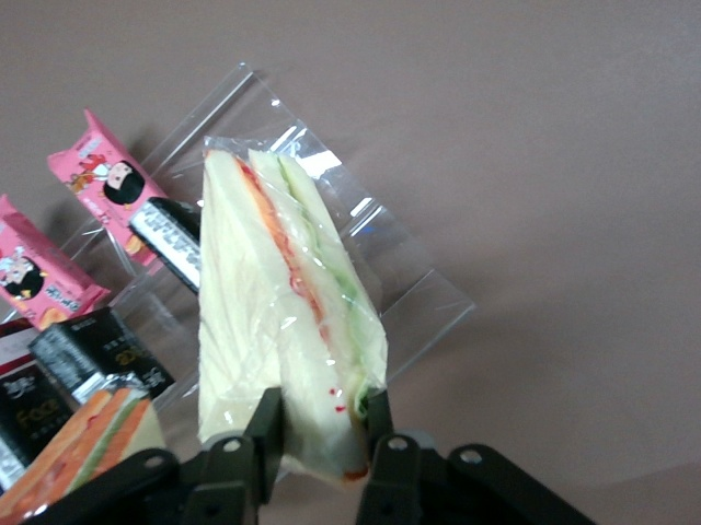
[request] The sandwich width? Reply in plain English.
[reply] Around 69mm across.
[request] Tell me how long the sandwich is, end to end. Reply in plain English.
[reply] I'd say 119mm.
